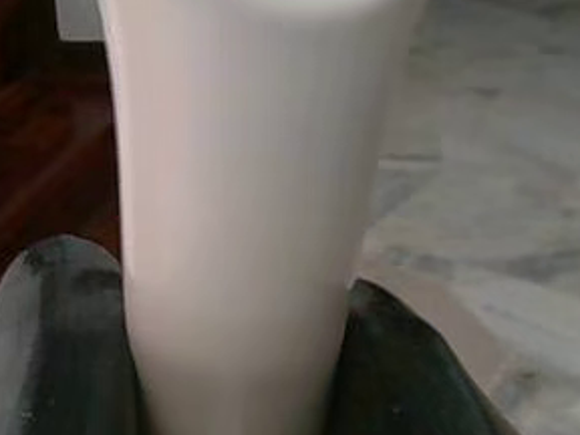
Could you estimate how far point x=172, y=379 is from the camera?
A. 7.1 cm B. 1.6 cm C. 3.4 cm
A
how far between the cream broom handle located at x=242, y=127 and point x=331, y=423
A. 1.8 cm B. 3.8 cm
B
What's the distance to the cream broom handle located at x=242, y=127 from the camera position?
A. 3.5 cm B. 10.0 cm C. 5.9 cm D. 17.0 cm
C
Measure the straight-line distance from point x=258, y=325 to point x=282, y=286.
0.4 cm
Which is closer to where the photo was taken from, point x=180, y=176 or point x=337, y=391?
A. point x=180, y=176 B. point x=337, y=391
A
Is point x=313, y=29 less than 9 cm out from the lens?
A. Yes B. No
A
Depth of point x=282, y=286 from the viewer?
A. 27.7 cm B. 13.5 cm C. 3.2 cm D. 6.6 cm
D
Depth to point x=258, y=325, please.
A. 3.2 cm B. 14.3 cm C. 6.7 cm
C
